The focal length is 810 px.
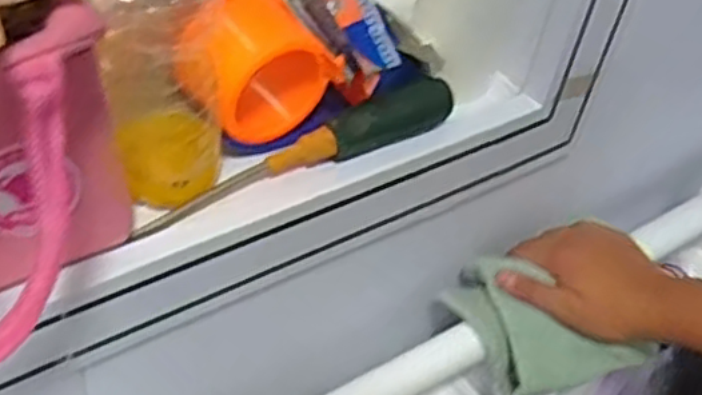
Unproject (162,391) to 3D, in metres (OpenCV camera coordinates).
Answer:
(-0.145, 0.149, 0.612)

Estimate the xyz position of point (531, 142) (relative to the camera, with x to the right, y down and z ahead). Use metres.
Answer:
(0.125, -0.038, 0.580)

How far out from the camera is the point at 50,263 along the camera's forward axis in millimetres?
317

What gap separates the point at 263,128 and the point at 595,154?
2.385 ft

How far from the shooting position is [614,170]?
3.652 ft

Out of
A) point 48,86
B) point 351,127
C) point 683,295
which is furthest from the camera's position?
point 683,295

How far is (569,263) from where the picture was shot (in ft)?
2.018

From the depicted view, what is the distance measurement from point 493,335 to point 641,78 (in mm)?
542

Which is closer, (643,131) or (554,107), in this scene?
(554,107)

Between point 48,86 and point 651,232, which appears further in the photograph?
point 651,232

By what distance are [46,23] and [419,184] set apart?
309 mm

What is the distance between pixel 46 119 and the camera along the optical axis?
0.287 m

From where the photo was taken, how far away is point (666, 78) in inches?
39.61

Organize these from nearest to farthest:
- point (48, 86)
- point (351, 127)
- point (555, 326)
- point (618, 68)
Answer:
1. point (48, 86)
2. point (351, 127)
3. point (555, 326)
4. point (618, 68)

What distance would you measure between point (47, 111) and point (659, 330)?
0.441 meters

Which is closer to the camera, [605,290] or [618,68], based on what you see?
[605,290]

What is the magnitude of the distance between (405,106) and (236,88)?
0.349 feet

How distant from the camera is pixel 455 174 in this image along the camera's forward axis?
0.559 metres

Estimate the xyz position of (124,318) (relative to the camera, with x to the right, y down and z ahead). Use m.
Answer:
(-0.128, 0.068, 0.449)

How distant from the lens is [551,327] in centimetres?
60.8

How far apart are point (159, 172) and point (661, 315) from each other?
1.136 ft

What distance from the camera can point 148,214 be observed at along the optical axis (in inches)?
17.63

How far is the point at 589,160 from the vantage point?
1112mm
